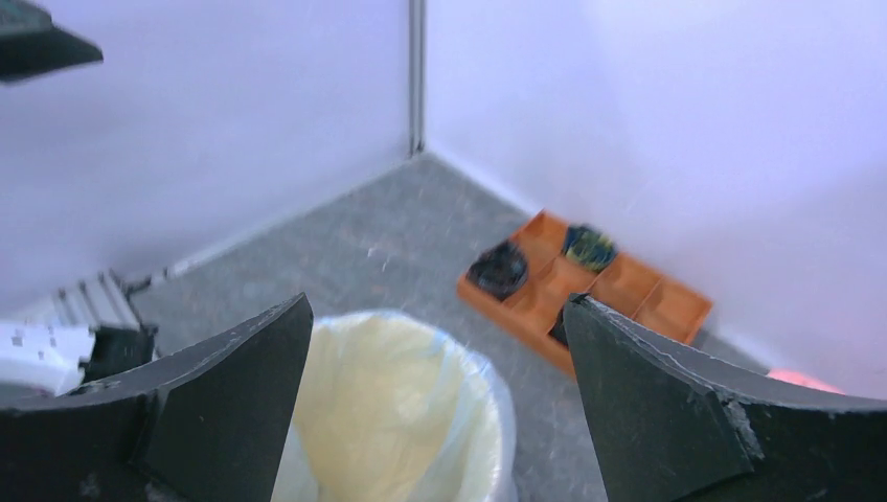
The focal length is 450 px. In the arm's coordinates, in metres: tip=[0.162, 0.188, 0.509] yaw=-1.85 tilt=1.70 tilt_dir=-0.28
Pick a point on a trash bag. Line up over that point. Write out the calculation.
Trash bag: at (402, 436)
Where the gripper would land: below the picture
Gap right in the picture ≈ -0.030 m
Gap up in the picture ≈ 0.123 m
Picture right, in the arm's axes = (cos(yaw), sin(yaw)) = (cos(-1.85), sin(-1.85)) = (-0.276, -0.961)
Picture up, in the arm's axes = (-sin(yaw), cos(yaw)) = (0.961, -0.276)
Move = gap right · picture right + gap up · picture up = -0.030 · (-0.276, -0.961) + 0.123 · (0.961, -0.276) = (0.126, -0.005) m
Goal = tip + move = (0.162, 0.188) + (0.126, -0.005) = (0.288, 0.183) m
Distance to move = √(0.126² + (-0.005)²) = 0.126 m
Already lined up (within 0.02 m)? 0.126 ≥ 0.02, so no
